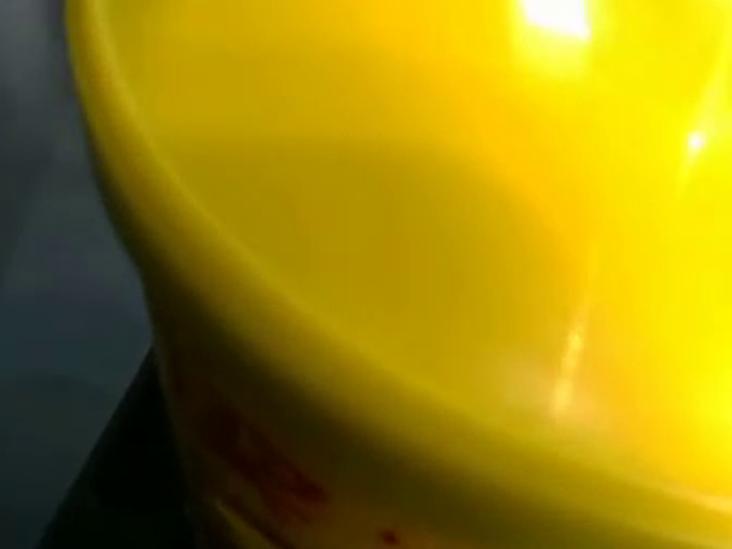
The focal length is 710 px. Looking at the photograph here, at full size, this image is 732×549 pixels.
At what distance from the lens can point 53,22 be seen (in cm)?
33.4

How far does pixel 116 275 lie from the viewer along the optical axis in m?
0.26

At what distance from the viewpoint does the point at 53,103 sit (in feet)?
1.00

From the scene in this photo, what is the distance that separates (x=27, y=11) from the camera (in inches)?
13.16

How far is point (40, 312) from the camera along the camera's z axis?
0.24 metres

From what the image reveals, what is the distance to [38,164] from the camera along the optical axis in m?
0.28

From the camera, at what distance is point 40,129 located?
0.963 ft

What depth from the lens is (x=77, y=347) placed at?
238 mm
